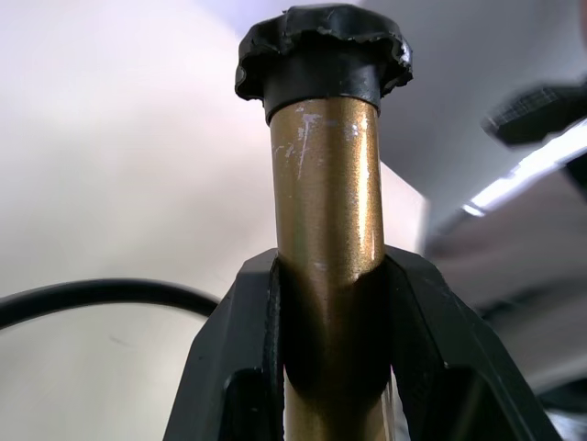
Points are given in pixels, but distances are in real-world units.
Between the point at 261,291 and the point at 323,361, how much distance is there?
0.070 feet

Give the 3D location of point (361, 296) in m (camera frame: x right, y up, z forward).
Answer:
(0.015, -0.016, 0.077)

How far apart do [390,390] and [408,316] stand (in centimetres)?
2.5

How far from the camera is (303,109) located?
3.12 inches

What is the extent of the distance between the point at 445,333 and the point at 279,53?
0.064 metres

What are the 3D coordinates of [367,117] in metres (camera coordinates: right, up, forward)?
(0.017, 0.024, 0.082)

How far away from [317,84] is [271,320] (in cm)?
5.0

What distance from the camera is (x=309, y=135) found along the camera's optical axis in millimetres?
79

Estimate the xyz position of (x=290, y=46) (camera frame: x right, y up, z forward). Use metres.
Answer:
(-0.001, 0.037, 0.076)

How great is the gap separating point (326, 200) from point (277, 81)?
2.9 cm

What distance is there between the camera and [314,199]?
79 mm

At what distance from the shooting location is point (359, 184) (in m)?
0.081

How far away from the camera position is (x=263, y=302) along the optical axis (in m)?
0.068

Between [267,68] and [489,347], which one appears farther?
[267,68]

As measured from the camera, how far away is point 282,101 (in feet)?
0.265

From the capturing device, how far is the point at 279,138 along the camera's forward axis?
8.4 centimetres

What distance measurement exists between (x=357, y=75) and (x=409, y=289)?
4.7 cm

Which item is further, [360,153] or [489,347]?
[360,153]

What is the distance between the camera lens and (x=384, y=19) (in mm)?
78

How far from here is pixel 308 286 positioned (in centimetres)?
7.7
